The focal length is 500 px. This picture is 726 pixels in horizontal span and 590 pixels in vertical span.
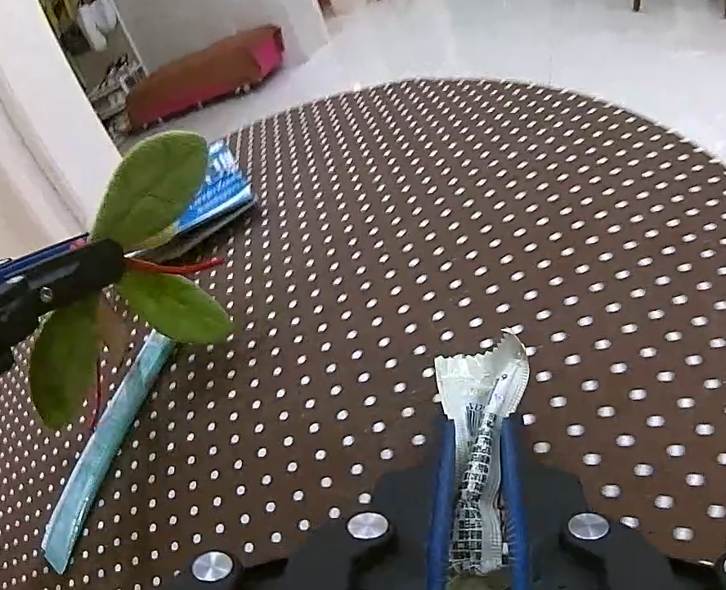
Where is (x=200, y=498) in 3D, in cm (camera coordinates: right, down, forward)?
(-6.4, 7.4, 17.3)

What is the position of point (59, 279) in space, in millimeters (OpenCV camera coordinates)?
(-110, -6, 158)

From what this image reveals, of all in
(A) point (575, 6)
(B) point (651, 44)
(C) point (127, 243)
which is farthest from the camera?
(A) point (575, 6)

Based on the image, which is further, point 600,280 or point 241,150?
point 241,150

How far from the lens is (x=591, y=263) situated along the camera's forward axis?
18.0 cm

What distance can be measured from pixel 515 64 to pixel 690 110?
849 mm

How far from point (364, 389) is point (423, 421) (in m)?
0.029

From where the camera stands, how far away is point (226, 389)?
8.28 inches

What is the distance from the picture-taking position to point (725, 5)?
1.751m

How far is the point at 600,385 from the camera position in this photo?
0.144 m

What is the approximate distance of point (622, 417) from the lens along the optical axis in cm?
13.3

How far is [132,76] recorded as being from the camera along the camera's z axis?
10.705 ft

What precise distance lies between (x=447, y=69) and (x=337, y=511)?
2.317m

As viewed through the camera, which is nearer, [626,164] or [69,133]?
[626,164]

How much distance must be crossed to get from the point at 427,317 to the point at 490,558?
10.9 cm

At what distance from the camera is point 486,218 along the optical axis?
222 millimetres

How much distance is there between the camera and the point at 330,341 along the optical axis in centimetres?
20.6

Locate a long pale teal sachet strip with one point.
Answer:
[107, 438]
